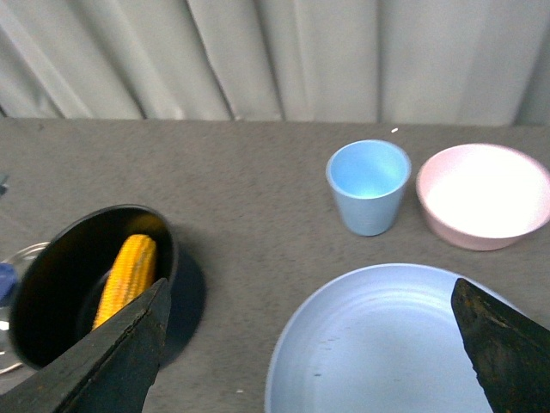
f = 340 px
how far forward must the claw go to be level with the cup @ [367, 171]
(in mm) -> 266
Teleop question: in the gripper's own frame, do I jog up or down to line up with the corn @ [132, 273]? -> down
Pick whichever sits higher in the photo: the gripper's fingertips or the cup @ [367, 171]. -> the cup @ [367, 171]
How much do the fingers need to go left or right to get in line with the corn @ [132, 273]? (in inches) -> left by 6.4
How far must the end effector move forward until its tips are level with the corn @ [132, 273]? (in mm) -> 210
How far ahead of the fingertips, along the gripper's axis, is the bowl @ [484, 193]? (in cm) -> 25.9
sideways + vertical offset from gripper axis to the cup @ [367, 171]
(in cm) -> right by 9.1; down by 7.9
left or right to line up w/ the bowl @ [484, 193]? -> right
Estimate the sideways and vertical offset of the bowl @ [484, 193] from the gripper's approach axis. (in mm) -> right by 221; down by 101
